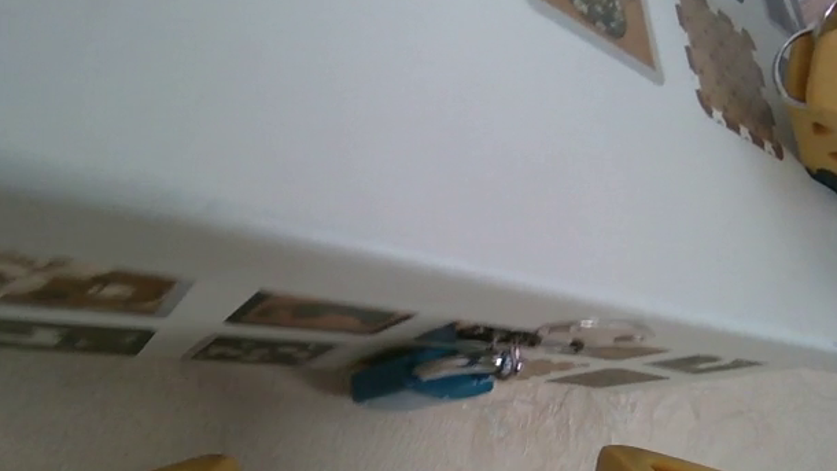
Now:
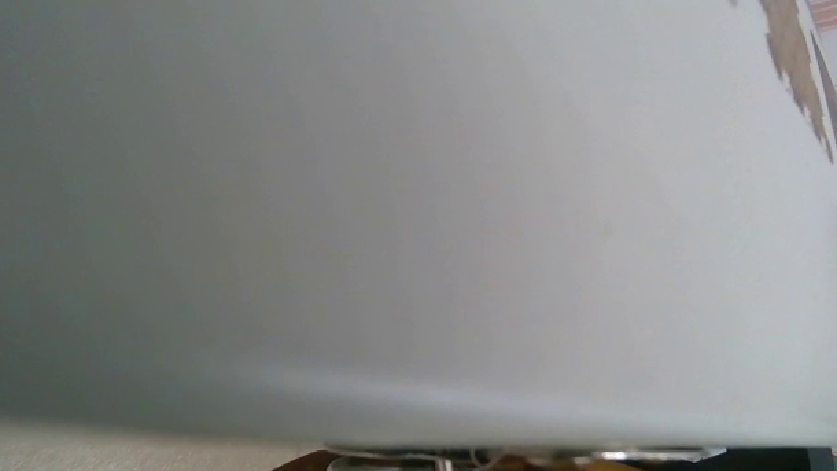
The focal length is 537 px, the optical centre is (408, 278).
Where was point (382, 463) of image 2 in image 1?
on the gripper
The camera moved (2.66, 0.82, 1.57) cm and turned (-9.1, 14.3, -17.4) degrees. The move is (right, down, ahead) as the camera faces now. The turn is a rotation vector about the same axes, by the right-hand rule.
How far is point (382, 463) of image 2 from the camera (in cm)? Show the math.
In image 1: it moves with the camera, so can't triangulate
Depth ≈ 7.2 cm
